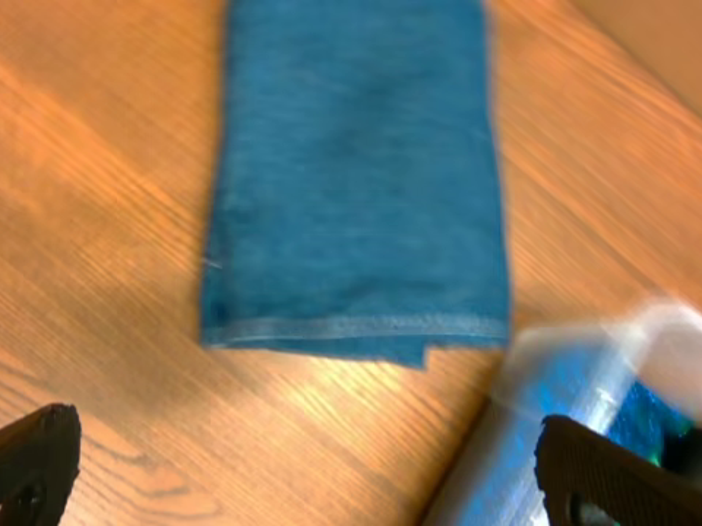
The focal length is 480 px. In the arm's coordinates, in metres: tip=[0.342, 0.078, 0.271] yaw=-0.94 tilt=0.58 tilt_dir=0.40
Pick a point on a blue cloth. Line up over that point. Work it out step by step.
Blue cloth: pixel (354, 271)
Spot straight below the gripper: (252, 349)
Error right in the picture ≈ 0.066 m
Error up in the picture ≈ 0.052 m
Picture right, in the arm's axes = (cos(yaw), sin(yaw)) = (cos(-0.94), sin(-0.94)) = (0.590, -0.808)
Picture up, in the arm's axes = (-sin(yaw), cos(yaw)) = (0.808, 0.590)
Move = error right × picture right + error up × picture up = 0.066 × (0.590, -0.808) + 0.052 × (0.808, 0.590) = (0.081, -0.023) m
New position = tip + move = (0.342, 0.078) + (0.081, -0.023) = (0.423, 0.055) m
Distance to move = √(0.081² + (-0.023)²) = 0.084 m
Already lined up (within 0.02 m)? 0.084 ≥ 0.02, so no
